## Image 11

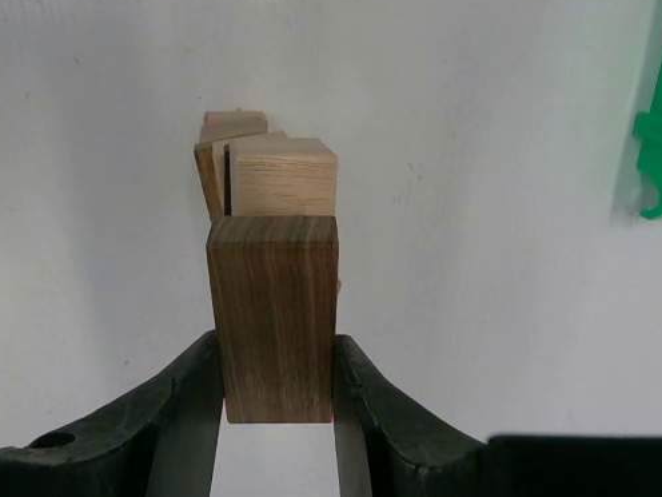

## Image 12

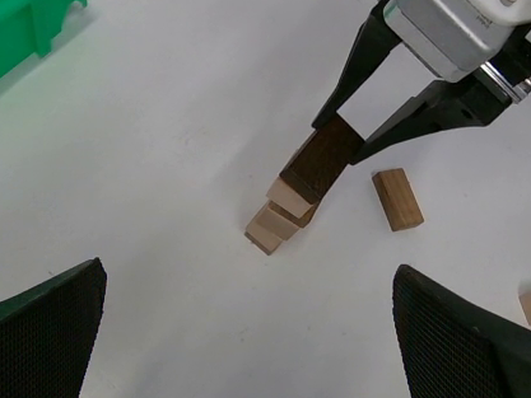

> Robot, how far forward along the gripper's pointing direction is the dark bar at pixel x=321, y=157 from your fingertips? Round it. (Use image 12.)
15 centimeters.
